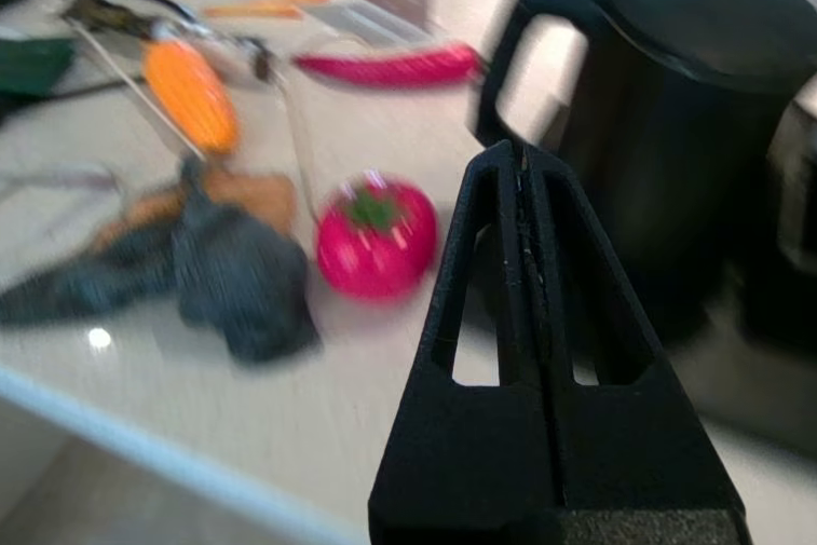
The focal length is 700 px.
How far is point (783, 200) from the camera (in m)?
0.454
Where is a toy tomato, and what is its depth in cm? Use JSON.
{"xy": [377, 228], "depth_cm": 41.1}
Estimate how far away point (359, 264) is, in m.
0.408
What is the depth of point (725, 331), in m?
0.450
